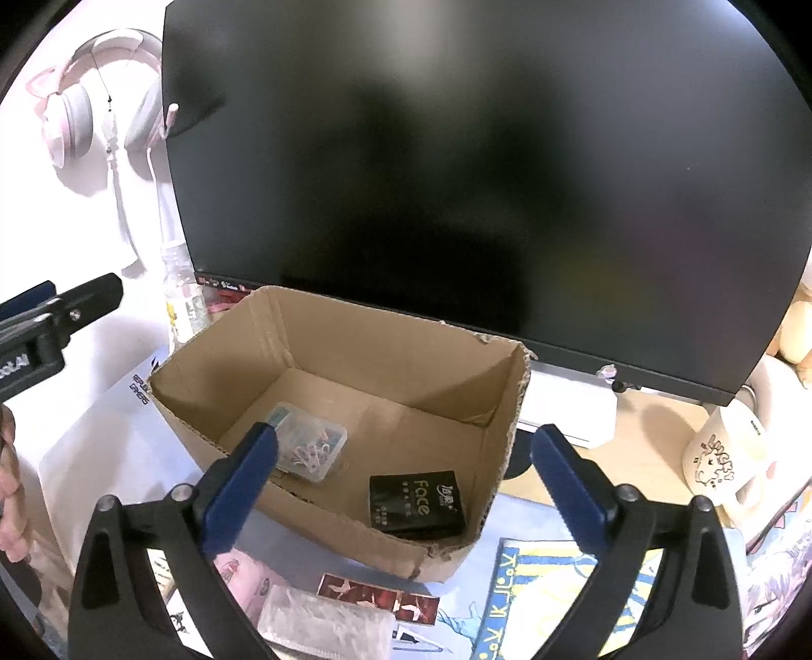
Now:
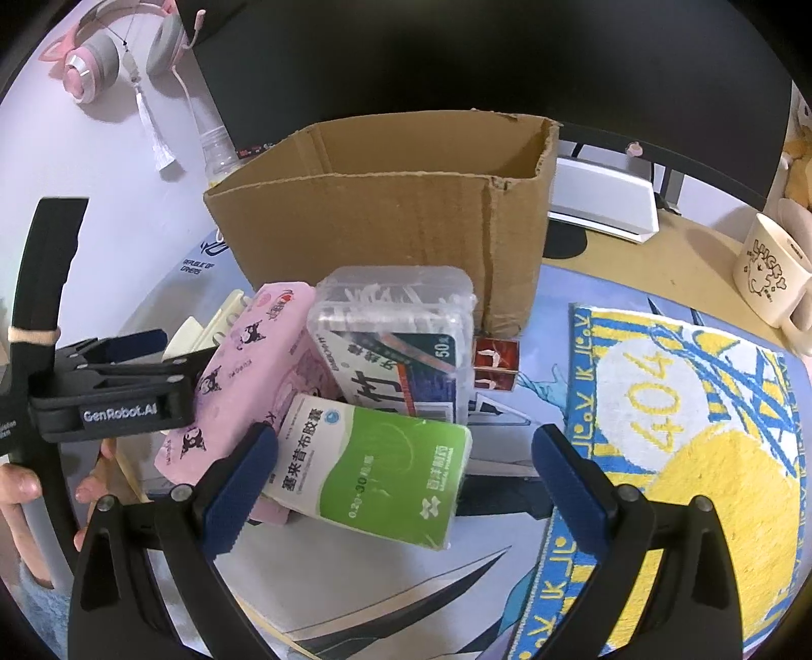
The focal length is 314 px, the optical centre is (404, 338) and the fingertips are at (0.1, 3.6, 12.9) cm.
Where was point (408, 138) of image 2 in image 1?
[365, 333]
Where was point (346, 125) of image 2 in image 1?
[304, 299]
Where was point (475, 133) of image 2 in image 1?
[434, 344]
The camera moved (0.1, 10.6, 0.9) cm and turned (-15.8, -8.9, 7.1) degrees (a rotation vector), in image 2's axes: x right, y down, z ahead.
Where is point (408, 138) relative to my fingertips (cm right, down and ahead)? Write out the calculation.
Match in image 1: (365, 333)
Lens distortion: too large to triangulate
Depth ≈ 23.8 cm
Right of the camera ≈ 0.4 cm
Down from the camera ≈ -17.7 cm
Offset = (right, down, depth) − fingertips = (0.4, -17.7, 23.8) − (0.1, 3.6, 12.9) = (0.3, -21.3, 10.9) cm
Between the fingers? no
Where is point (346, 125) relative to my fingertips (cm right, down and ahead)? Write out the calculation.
Match in image 1: (304, 299)
Lens distortion: too large to triangulate
Depth ≈ 24.2 cm
Right of the camera ≈ -5.4 cm
Down from the camera ≈ -20.0 cm
Offset = (right, down, depth) − fingertips = (-5.4, -20.0, 24.2) − (0.1, 3.6, 12.9) = (-5.5, -23.6, 11.3) cm
Between the fingers? no
